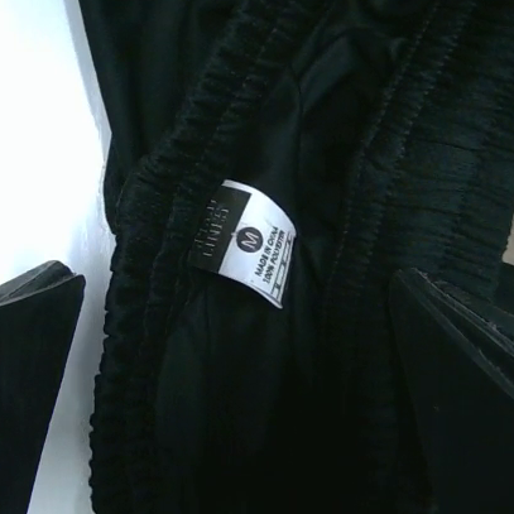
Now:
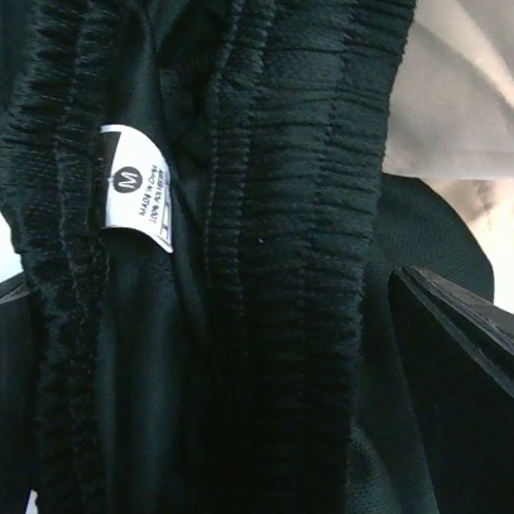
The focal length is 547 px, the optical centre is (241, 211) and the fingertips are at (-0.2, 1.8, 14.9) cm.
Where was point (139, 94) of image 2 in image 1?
[276, 165]
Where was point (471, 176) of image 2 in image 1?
out of view
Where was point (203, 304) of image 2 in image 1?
[313, 353]
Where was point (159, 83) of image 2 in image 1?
[303, 148]
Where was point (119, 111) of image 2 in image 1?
[253, 176]
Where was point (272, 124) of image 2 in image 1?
[406, 205]
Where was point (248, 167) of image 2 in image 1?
[377, 238]
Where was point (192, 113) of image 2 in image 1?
[326, 177]
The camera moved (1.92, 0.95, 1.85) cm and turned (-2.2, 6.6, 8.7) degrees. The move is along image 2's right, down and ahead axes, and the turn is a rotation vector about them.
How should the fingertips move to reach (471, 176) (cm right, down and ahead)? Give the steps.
Same point in image 1: out of view, so can't triangulate
Estimated depth ≈ 14.8 cm
Right of the camera = (x - centre x) · depth / focal length = (471 - 241) · 14.8 / 547 = 6.2 cm
Down from the camera = (y - centre y) · depth / focal length = (176 - 211) · 14.8 / 547 = -0.9 cm
From the fingertips = (right, down, depth) - fingertips = (6.2, -0.9, 14.8) - (-0.2, 1.8, 14.9) = (6.4, -2.7, -0.1) cm
Between the fingers? no
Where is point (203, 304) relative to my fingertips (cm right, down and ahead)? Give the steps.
Same point in image 1: (313, 353)
Lens distortion: small
Without the rotation = (313, 353) rotated by (2.2, -6.6, -8.7) degrees = (268, 322)
Parallax in x = 268 - 203 = 65 px
Pixels from centre = 268 - 241 = 27 px
Depth = (focal length · move right - pixels from centre · move ahead) / parallax = (547 · 1.92 - 27 · 1.85) / 65 = (1050.24 - 49.95) / 65 = 1000.29 / 65 = 15.4 cm
Right of the camera = (x - centre x) · depth / focal length = (203 - 241) · 15.4 / 547 = -1.1 cm
Down from the camera = (y - centre y) · depth / focal length = (304 - 211) · 15.4 / 547 = 2.6 cm
From the fingertips = (right, down, depth) - fingertips = (-1.1, 2.6, 15.4) - (-0.2, 1.8, 14.9) = (-0.9, 0.8, 0.5) cm
Between the fingers? yes
